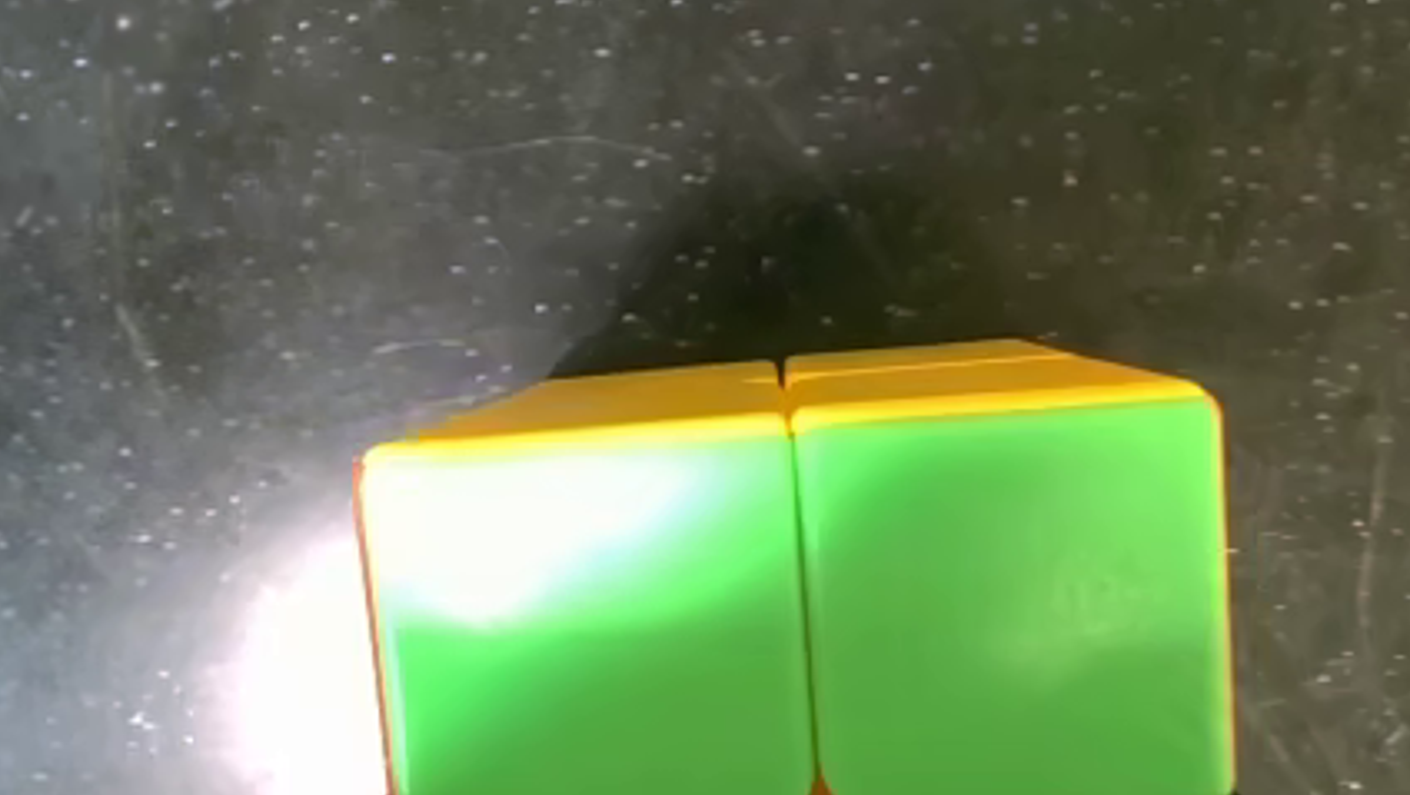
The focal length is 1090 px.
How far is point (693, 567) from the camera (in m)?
0.07
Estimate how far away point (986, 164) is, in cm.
10.6
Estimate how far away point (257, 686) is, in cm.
10.8
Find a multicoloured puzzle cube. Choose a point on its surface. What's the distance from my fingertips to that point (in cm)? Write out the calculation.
Where the fingertips would meet: pixel (828, 747), depth: about 9.9 cm
Multicoloured puzzle cube: pixel (806, 613), depth: about 7.1 cm
Ahead = object depth - fingertip depth = 7.1 - 9.9 = -2.8 cm
Right of the fingertips: about -0.2 cm
Down from the fingertips: about -1.8 cm
Straight-line distance = sqrt(ahead^2 + right^2 + down^2) = sqrt((-2.8)^2 + (-0.2)^2 + (-1.8)^2) = 3.3 cm
